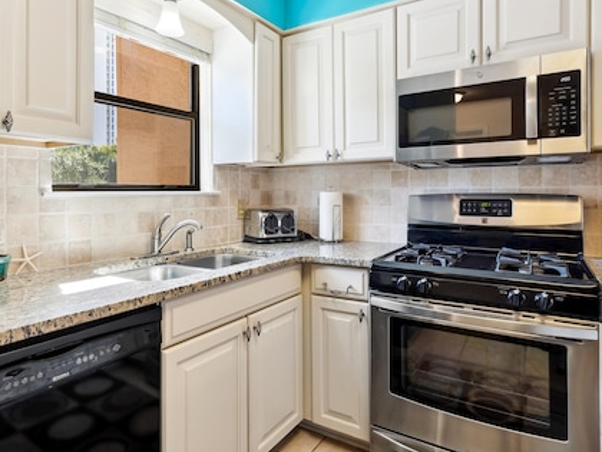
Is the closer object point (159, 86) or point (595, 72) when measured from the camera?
point (595, 72)

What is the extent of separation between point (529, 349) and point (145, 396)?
138cm

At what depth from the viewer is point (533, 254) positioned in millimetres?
1977

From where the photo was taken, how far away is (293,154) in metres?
2.50

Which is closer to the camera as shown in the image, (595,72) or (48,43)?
(48,43)

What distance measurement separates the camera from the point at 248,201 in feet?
8.94

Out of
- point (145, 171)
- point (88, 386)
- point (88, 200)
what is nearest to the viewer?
point (88, 386)

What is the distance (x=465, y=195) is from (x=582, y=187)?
0.52 meters

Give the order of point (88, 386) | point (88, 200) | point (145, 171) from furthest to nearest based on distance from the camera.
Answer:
point (145, 171) > point (88, 200) > point (88, 386)

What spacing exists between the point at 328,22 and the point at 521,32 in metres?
1.03

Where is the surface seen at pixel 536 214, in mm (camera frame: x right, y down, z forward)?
(1178, -61, 2053)

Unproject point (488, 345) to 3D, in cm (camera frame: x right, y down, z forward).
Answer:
(73, 46, 162)

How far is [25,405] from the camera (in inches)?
38.8

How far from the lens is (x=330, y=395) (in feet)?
6.79

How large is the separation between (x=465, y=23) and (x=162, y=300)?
6.11 feet

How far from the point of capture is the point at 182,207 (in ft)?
7.38

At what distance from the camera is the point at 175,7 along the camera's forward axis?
1961 millimetres

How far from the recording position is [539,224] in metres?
2.04

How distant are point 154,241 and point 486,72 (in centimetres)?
179

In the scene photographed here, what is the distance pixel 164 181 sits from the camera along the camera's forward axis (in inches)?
89.8

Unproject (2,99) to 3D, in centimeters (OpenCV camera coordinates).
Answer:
(-93, -39, 120)

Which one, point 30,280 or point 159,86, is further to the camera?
point 159,86

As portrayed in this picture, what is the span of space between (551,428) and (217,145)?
211cm
